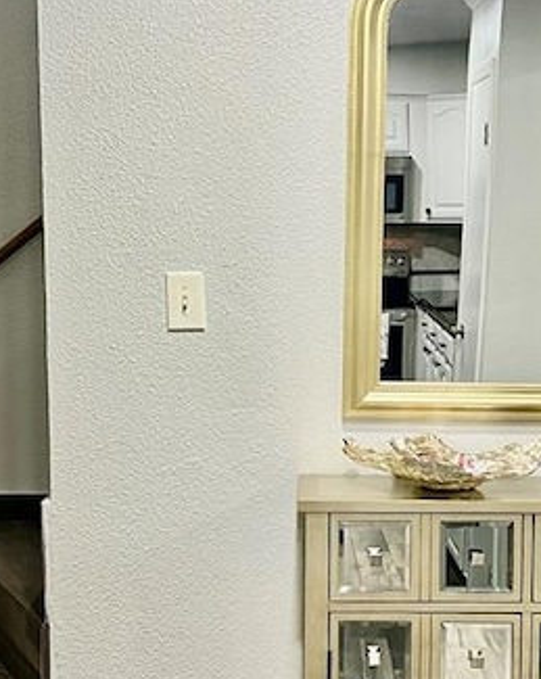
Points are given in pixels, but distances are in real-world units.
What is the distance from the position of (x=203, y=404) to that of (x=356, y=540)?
0.44 m

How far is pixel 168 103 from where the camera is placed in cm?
275

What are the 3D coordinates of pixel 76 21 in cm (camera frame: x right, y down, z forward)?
(-37, -60, 274)

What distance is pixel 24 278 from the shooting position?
3.86 m

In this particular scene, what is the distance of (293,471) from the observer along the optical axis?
279 cm

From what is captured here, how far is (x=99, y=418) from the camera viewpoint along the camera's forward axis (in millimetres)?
2793

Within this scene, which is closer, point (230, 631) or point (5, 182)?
point (230, 631)

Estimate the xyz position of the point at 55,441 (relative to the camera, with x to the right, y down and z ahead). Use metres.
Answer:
(-0.43, 0.21, 2.79)

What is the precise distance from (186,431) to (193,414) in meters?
0.04

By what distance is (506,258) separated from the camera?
8.99 ft

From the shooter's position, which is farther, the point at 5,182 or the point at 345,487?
the point at 5,182

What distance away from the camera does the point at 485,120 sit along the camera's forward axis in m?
2.71

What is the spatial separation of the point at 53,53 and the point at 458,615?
51.7 inches

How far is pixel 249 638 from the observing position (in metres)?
2.81

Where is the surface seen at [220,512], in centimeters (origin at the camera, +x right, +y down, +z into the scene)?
(-10, 35, 280)

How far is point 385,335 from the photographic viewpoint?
2757 mm

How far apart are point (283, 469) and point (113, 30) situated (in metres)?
0.90

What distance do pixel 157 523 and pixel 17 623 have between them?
0.56 m

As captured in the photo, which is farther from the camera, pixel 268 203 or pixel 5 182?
pixel 5 182

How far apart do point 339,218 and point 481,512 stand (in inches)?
25.4

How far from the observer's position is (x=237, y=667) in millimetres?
2820
